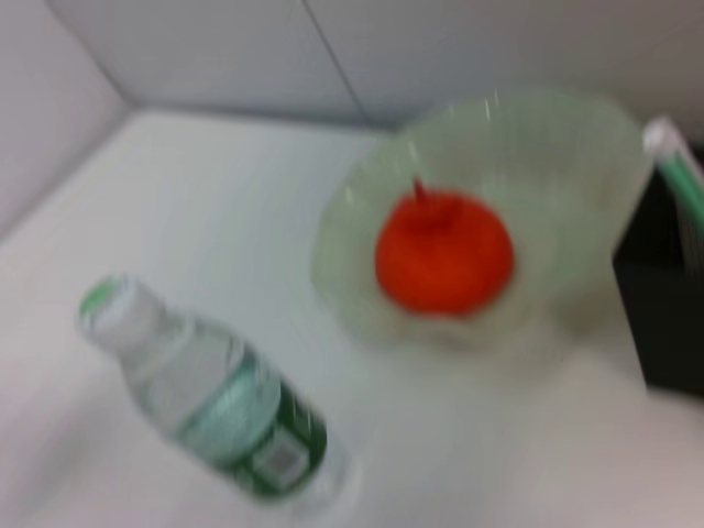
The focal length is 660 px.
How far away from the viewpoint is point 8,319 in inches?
25.69

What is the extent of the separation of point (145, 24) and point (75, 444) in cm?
43.5

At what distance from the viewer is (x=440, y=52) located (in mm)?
513

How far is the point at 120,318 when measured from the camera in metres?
0.269

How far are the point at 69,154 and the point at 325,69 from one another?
1.303 ft

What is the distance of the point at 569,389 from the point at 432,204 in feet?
0.423

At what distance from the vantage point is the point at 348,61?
1.895 feet

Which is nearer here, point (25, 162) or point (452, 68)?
point (452, 68)

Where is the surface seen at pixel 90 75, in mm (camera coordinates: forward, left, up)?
(831, 332, 236)

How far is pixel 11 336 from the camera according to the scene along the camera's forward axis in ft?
2.069

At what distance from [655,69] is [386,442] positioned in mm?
289

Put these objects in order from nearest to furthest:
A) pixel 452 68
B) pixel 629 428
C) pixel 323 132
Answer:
pixel 629 428
pixel 452 68
pixel 323 132

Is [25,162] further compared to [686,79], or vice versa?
[25,162]

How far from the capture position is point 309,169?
0.605 m

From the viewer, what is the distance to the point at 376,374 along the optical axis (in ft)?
1.375

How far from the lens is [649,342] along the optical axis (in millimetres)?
307

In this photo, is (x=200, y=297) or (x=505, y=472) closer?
(x=505, y=472)

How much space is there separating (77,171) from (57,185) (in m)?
0.033

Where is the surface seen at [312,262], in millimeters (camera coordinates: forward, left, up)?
(434, 30, 2)

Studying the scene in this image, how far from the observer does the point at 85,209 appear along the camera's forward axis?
2.427 feet

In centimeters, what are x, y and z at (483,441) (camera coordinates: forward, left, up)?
(35.9, -6.6, -9.4)

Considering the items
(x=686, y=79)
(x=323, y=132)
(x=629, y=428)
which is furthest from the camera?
(x=323, y=132)

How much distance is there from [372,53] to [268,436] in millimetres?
350
